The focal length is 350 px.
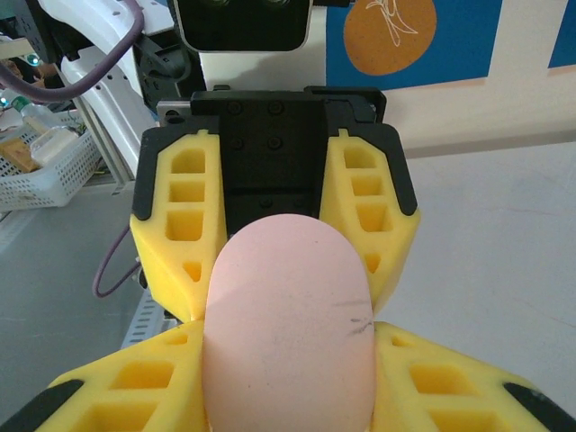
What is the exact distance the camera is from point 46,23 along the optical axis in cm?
36.2

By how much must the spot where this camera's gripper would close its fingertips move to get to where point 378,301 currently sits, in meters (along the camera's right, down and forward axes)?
(0.024, -0.011, 0.002)

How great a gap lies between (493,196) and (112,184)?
0.787 m

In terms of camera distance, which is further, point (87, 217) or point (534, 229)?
point (87, 217)

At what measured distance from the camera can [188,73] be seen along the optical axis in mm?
237

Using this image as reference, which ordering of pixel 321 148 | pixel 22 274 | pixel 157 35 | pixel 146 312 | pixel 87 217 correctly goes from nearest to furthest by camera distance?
pixel 321 148
pixel 157 35
pixel 146 312
pixel 22 274
pixel 87 217

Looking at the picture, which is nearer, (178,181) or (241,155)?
(178,181)

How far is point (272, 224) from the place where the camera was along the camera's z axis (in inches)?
3.61

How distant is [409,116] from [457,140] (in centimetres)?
12.8

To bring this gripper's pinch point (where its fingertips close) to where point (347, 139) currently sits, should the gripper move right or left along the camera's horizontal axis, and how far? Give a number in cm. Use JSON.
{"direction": "right", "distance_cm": 2.0}

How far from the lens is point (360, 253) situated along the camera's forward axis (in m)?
0.101

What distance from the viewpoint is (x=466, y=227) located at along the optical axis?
0.549 metres

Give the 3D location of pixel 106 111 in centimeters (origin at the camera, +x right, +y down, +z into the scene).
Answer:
(-20.8, -12.2, 40.7)

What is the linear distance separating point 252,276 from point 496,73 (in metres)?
0.765

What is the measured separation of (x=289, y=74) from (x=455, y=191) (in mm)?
559

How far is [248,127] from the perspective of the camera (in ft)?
0.460

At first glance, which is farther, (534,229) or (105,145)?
(105,145)

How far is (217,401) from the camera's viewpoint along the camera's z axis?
0.061 m

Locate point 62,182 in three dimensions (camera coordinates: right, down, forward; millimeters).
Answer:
(-474, -72, 743)

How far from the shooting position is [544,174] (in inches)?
24.45

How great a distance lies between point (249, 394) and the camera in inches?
2.89

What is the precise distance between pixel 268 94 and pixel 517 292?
1.486ft

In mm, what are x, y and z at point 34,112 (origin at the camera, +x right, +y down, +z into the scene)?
(-649, -268, 902)

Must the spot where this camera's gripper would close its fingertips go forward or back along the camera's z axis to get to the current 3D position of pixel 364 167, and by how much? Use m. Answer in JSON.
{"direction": "forward", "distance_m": 0.031}

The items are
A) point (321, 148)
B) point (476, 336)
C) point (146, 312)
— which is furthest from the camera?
point (146, 312)

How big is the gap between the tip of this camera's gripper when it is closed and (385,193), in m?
0.054

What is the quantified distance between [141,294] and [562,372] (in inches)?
21.36
